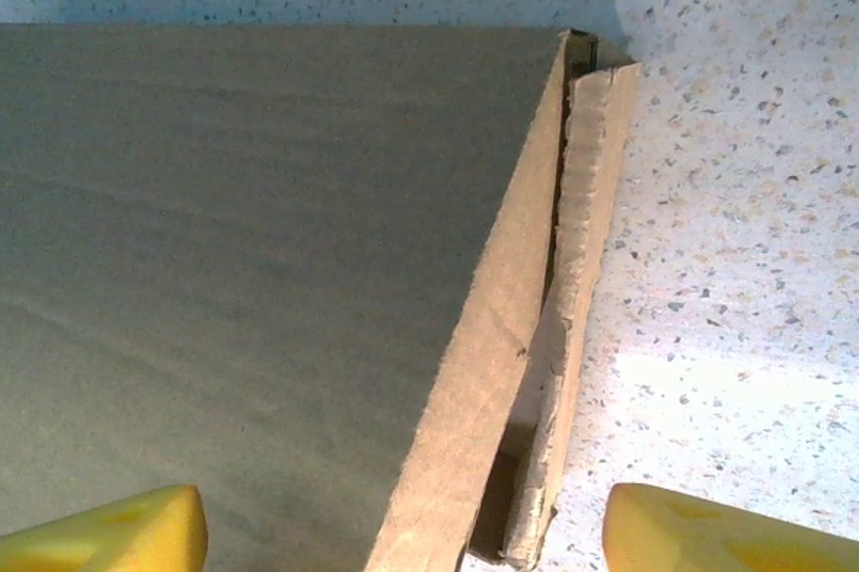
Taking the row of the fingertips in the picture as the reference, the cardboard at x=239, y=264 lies above it.
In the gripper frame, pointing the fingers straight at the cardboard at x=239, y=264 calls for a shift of 38 mm left and 21 mm up.
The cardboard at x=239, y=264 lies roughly 71 mm from the fingertips.
